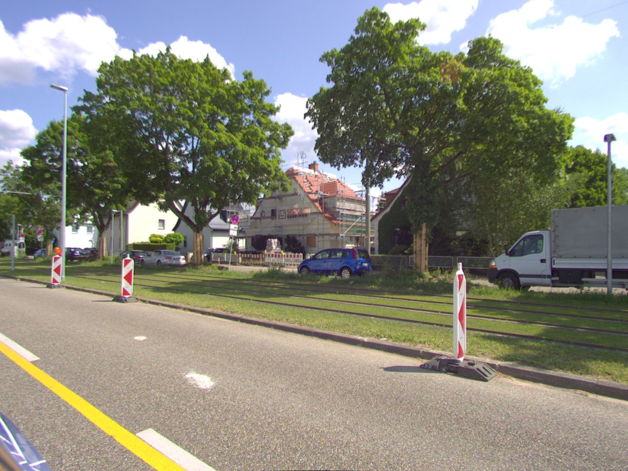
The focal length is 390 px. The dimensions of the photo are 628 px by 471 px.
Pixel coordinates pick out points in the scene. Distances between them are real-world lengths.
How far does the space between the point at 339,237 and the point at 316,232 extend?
12.2 ft

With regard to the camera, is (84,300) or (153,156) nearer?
(84,300)

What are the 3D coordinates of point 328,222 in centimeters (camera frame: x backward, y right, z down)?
(-3703, 138, -123)

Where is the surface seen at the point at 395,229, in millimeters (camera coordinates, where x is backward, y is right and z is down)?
(-32283, 6697, -441)

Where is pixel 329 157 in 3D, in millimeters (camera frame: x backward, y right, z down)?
(-17275, 712, -3342)

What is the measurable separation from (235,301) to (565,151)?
1198 centimetres

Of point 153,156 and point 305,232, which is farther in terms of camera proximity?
point 305,232

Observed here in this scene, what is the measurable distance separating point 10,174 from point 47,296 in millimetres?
44919

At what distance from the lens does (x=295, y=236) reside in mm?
38592

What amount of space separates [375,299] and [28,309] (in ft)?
29.7

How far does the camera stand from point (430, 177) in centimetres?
1632

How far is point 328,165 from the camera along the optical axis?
1794 centimetres

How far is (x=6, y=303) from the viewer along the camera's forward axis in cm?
1068

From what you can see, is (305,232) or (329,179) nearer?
(305,232)

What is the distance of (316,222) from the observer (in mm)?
37942

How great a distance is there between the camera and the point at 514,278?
44.4 feet

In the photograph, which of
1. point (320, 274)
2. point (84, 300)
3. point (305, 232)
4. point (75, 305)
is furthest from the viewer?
point (305, 232)

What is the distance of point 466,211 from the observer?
2346 centimetres

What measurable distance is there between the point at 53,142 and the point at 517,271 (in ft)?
124

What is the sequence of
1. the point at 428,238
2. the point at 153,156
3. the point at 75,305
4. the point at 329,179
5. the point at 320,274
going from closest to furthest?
the point at 75,305 → the point at 428,238 → the point at 320,274 → the point at 153,156 → the point at 329,179

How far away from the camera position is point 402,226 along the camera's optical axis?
31.6m

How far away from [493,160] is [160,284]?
1421cm

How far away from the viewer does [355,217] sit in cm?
3791
